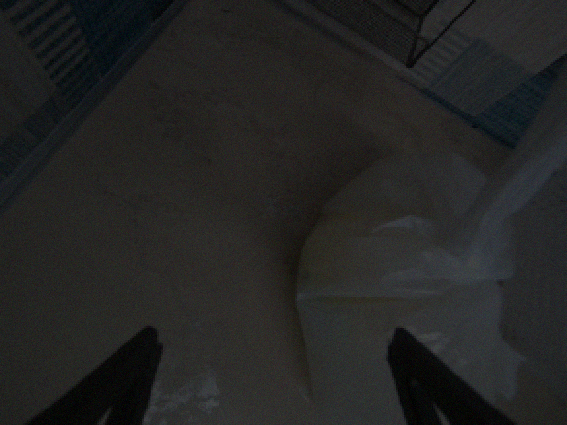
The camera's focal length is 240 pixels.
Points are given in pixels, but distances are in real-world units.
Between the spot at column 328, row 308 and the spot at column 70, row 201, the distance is 0.302 metres.
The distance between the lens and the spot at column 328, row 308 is 0.212 metres.
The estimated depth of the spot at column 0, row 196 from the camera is 0.257 metres.
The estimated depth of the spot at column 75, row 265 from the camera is 0.250 metres.
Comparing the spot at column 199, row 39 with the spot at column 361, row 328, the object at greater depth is the spot at column 199, row 39.
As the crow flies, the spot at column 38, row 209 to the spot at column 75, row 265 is 0.073 metres.
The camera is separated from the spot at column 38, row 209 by 0.254 metres.
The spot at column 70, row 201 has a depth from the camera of 0.264 metres.
